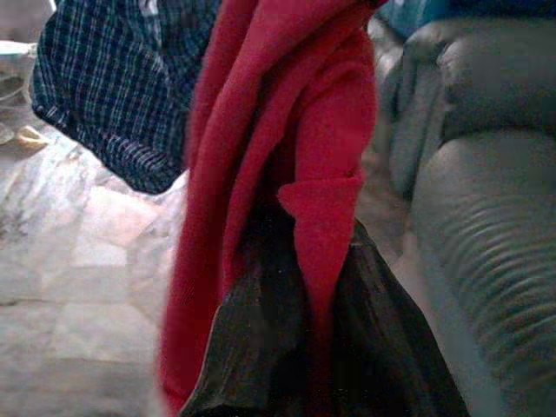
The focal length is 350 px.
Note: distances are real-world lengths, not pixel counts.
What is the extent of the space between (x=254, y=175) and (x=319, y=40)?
2.9 cm

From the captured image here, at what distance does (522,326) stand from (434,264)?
179mm

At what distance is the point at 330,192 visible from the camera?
0.063m

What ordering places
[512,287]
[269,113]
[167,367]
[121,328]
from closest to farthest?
[269,113], [167,367], [512,287], [121,328]

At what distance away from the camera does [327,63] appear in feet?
0.218

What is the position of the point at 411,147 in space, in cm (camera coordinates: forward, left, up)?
(82.6, -31.9, 13.6)

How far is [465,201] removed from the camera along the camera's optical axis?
1.713ft

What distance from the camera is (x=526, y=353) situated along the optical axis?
1.233 feet

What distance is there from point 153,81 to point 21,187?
0.872m

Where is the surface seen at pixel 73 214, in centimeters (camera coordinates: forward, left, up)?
(100.1, 58.4, -2.7)

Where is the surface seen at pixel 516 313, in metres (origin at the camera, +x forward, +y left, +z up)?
(0.397, -0.275, -0.124)

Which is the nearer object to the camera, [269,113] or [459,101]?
[269,113]

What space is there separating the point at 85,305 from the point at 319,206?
35.35 inches

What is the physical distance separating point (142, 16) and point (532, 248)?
58.8cm

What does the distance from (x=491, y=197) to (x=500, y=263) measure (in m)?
0.110

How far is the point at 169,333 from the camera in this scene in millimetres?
94

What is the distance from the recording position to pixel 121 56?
456 mm

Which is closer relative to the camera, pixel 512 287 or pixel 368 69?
pixel 368 69

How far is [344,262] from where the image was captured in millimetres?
63

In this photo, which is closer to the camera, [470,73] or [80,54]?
[80,54]

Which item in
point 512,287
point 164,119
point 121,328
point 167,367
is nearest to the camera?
point 167,367

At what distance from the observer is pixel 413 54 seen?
0.803 meters

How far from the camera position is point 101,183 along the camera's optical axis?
109.7 cm
